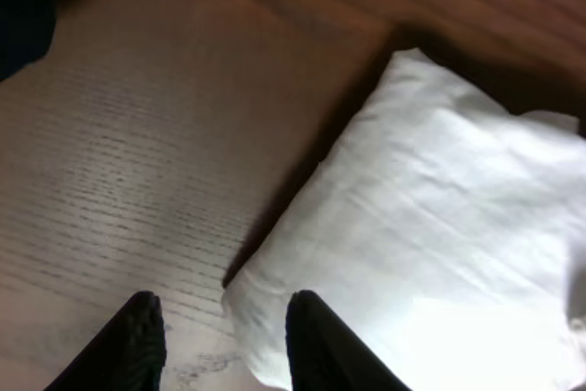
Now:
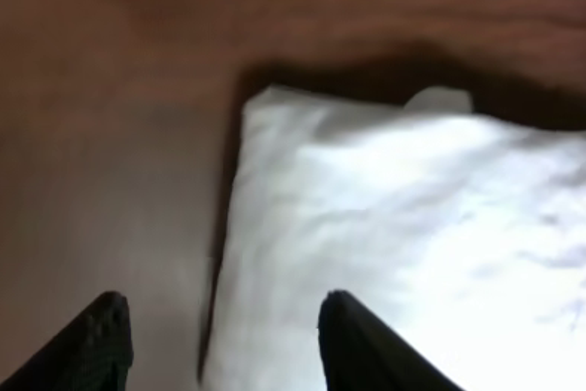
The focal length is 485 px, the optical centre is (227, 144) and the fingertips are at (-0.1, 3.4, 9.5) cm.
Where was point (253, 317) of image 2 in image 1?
[324, 242]
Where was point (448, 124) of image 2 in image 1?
[576, 145]
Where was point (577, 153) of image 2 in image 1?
out of view
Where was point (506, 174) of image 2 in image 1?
out of view
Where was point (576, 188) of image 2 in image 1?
out of view
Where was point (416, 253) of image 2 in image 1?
[497, 243]
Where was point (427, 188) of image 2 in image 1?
[530, 191]
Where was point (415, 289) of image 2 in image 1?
[484, 273]
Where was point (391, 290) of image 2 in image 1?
[462, 265]
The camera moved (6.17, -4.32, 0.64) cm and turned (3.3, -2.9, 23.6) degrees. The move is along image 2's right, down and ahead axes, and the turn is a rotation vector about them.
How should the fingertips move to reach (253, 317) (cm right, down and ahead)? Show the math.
Match in image 1: (324, 242)
Lens distortion: small
With the camera's turn undone = (324, 242) rotated by (-3.3, 2.9, -23.6) degrees = (388, 219)
Shift in x = 388 - 253 = 135 px
Pixels from centre = 388 - 227 = 161 px
Depth = (focal length * move right - pixels from centre * move ahead) / shift = (485 * 6.17 - 161 * 0.64) / 135 = (2992.45 - 103.04) / 135 = 2889.41 / 135 = 21.4 cm
Right of the camera = (x - centre x) * depth / focal length = (253 - 227) * 21.4 / 485 = 1.1 cm
Down from the camera = (y - centre y) * depth / focal length = (317 - 144) * 21.4 / 485 = 7.6 cm
From the fingertips = (right, down, depth) - fingertips = (1.1, 7.6, 21.4) - (-0.1, 3.4, 9.5) = (1.2, 4.2, 11.9) cm
Between the fingers? no
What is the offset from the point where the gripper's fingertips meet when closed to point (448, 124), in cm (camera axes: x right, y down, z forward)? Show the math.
Match in image 1: (576, 145)
Lens distortion: small
With the camera's turn undone = (576, 145) rotated by (-3.3, 2.9, -23.6) degrees = (587, 23)
Shift in x = 587 - 448 = 139 px
Pixels from centre = 587 - 227 = 360 px
Depth = (focal length * move right - pixels from centre * move ahead) / shift = (485 * 6.17 - 360 * 0.64) / 139 = (2992.45 - 230.4) / 139 = 2762.05 / 139 = 19.9 cm
Right of the camera = (x - centre x) * depth / focal length = (448 - 227) * 19.9 / 485 = 9.1 cm
Down from the camera = (y - centre y) * depth / focal length = (124 - 144) * 19.9 / 485 = -0.8 cm
From the fingertips = (right, down, depth) - fingertips = (9.1, -0.8, 19.9) - (-0.1, 3.4, 9.5) = (9.2, -4.2, 10.4) cm
Between the fingers? no
